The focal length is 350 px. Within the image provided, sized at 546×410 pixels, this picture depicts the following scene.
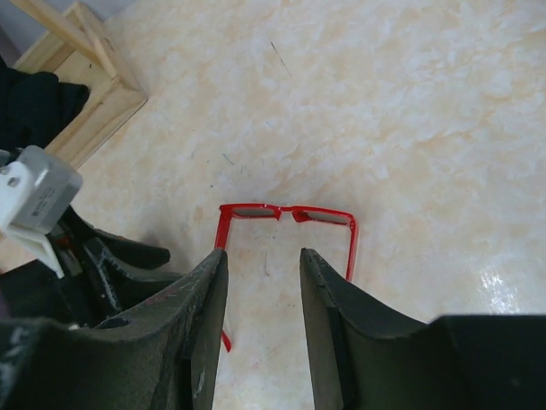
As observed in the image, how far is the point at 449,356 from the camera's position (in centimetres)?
3.5

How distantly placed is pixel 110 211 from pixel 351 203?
0.336 m

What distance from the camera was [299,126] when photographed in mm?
412

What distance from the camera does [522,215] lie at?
11.88 inches

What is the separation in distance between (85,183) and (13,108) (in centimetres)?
16.9

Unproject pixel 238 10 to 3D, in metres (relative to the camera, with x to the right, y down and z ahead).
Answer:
(-0.049, -0.278, 0.500)

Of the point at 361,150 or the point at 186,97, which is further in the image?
the point at 186,97

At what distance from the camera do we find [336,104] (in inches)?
15.75

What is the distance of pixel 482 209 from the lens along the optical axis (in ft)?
1.033

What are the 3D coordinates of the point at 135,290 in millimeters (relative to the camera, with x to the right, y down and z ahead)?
(-100, 62, 255)

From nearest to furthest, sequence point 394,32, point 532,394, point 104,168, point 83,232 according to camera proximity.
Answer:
point 532,394 < point 83,232 < point 394,32 < point 104,168

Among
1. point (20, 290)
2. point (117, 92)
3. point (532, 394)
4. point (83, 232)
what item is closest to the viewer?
point (532, 394)

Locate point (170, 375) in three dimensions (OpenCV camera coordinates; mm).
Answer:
(-18, 30, 62)

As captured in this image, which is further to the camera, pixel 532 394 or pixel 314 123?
pixel 314 123

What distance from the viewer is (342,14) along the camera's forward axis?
43.0 centimetres

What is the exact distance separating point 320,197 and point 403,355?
336mm

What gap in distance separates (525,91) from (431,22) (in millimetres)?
125

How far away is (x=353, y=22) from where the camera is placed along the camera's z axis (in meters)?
0.420

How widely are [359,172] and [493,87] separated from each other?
0.498 ft

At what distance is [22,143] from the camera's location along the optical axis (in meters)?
0.531

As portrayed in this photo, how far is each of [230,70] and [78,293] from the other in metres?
0.352

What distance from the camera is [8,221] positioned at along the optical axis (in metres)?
0.193

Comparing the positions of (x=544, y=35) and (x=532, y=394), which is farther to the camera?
(x=544, y=35)
